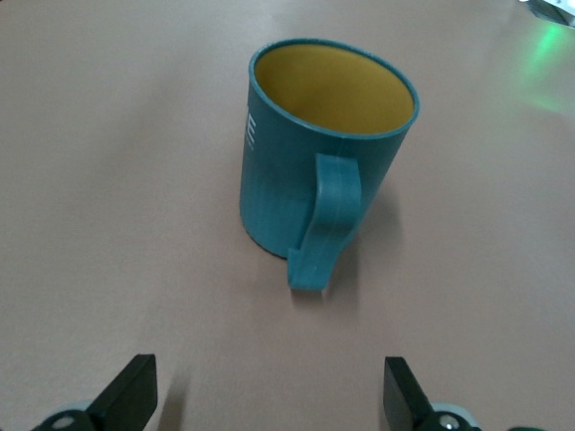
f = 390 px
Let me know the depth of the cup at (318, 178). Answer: 5.8 in.
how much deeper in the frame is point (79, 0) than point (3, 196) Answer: 6.4 in.
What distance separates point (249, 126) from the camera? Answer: 7.1 in.
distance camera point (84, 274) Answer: 7.5 in.
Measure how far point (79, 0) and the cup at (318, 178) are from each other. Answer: 14.5 in.
